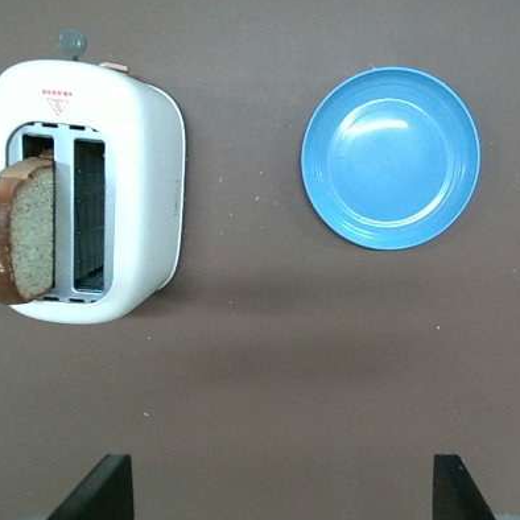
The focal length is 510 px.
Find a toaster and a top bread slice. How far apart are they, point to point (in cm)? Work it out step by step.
Toaster: pixel (111, 128), depth ≈ 41.5 cm
Top bread slice: pixel (17, 199), depth ≈ 36.5 cm
Difference in the image plane ≈ 8.0 cm
Depth difference = 41.5 - 36.5 = 5.0 cm
Distance = √(difference in the image plane² + depth difference²) = √(8.0² + 5.0²) = 9.4 cm
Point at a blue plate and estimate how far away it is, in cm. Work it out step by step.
Position in the image: (390, 151)
Edges: (390, 67), (390, 248)
Span in pixels = 248 - 67 = 181 px
Real span ≈ 19.8 cm
Depth = focal length · real span / span in pixels = 510 · 19.8 / 181 = 55.8 cm
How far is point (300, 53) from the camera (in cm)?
56.1
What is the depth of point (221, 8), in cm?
54.8
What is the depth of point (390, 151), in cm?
58.1
